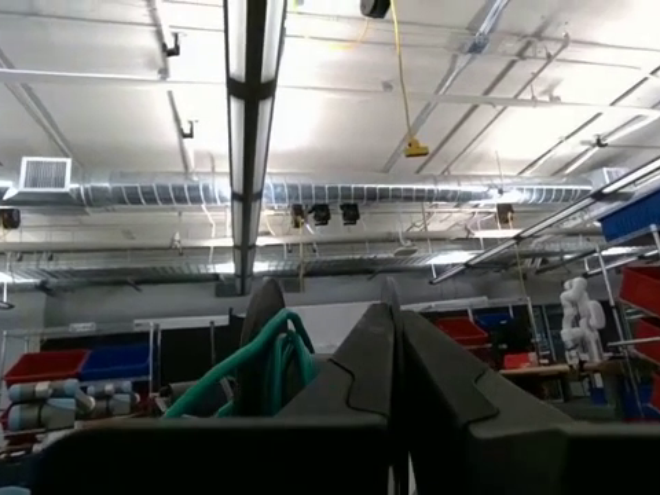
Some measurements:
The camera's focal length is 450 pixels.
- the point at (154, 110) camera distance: 10.6 feet
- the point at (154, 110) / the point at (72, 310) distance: 10.0 feet
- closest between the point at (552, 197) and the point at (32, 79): the point at (32, 79)
